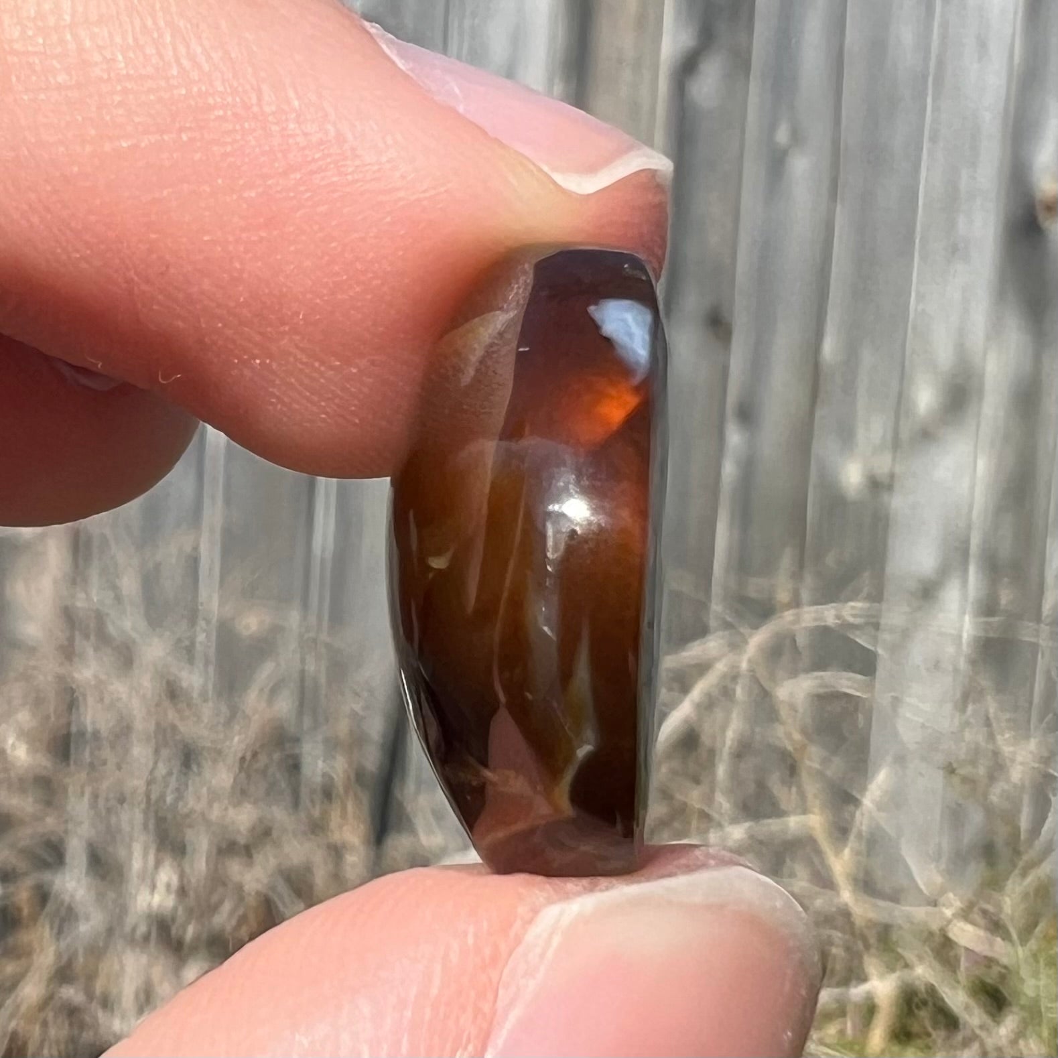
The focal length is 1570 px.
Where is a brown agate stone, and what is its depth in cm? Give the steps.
Location: (539, 562)
Endpoints: (526, 866), (547, 253)
Span in the image = sqrt((547 - 526)**2 + (866 - 253)**2) = 613 px
True span ~ 2.2 cm
Depth = focal length * true span / span in the image = 1570 * 2.2 / 613 = 5.6 cm
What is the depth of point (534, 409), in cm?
5.6
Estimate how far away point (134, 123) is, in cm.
6.4
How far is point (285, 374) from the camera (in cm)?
6.9
